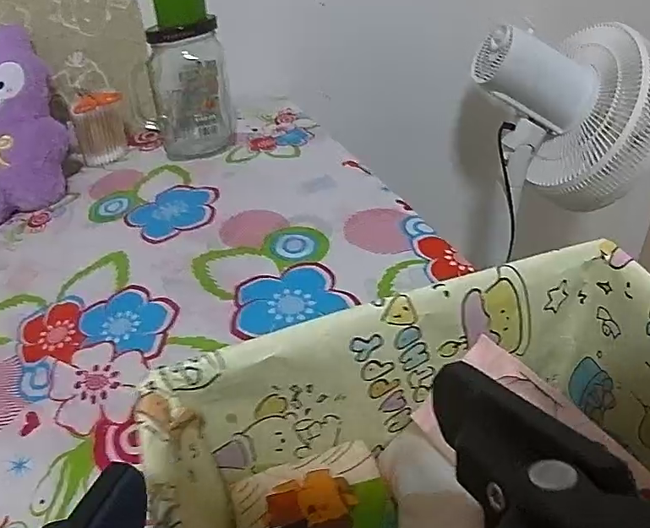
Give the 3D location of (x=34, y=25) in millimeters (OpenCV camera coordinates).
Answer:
(-328, -282, 483)

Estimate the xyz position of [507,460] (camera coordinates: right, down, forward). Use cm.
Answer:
(2.9, 3.1, 7.5)

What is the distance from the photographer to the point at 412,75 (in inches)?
28.05

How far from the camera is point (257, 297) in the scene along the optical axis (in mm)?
329

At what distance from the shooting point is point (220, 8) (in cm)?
56.4

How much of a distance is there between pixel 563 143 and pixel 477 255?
1.214 ft

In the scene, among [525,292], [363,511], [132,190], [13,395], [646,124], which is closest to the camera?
[363,511]

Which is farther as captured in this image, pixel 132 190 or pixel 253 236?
pixel 132 190

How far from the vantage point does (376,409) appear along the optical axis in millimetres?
186

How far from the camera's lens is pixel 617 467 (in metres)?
0.062

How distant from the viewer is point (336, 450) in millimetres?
169

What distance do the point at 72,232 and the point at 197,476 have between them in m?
0.341

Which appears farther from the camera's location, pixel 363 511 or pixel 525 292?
pixel 525 292

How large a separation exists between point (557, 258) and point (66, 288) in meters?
0.329

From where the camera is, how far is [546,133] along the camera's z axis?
64.9cm

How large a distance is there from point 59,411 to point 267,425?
0.529ft

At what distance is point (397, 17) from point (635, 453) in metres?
0.629

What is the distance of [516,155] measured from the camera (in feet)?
2.200

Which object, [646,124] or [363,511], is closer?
[363,511]

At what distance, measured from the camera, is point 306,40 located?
2.059ft

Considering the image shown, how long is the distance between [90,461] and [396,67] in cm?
63.5

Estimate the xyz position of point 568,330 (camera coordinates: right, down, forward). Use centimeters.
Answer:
(10.7, 2.7, 21.0)

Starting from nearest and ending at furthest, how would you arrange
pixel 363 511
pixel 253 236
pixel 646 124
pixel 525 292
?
pixel 363 511, pixel 525 292, pixel 253 236, pixel 646 124
